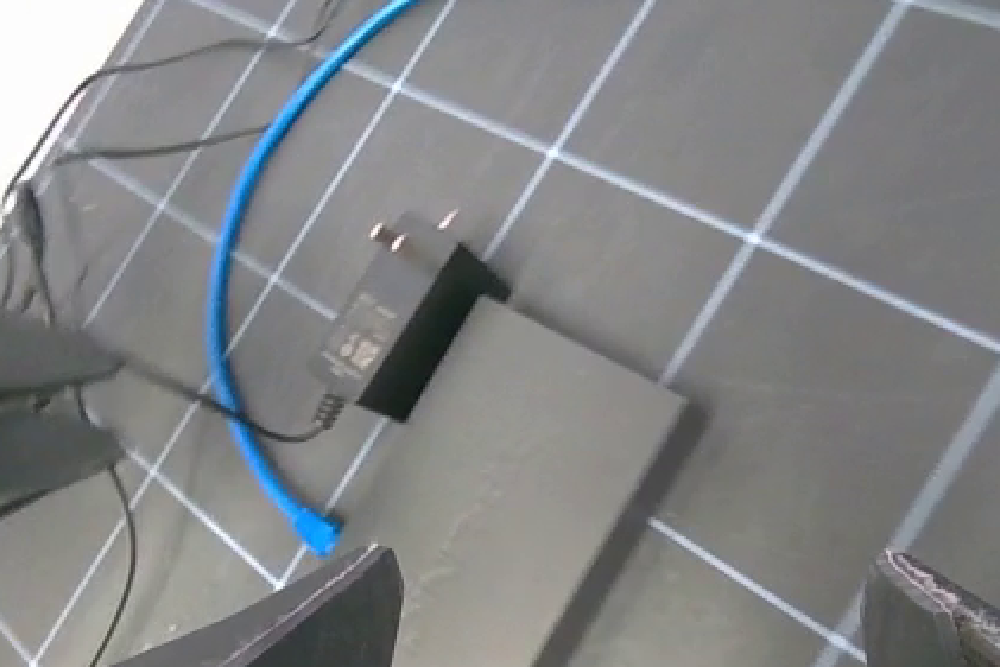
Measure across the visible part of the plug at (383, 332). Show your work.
Actual size ≈ 7.5 cm
Endpoints: (331, 397), (456, 242)
Size in the image = √((456 - 331)² + (397 - 242)²) = 199 px
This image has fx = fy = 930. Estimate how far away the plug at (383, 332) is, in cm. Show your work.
Distance from the camera = focal length · actual size / size in the image = 930 · 7.5 / 199 = 35.1 cm
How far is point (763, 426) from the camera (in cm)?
32.5
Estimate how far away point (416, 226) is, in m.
0.360
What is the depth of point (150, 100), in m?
0.514
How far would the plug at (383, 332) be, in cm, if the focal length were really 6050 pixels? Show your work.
Distance from the camera = focal length · actual size / size in the image = 6050 · 7.5 / 199 = 228.0 cm
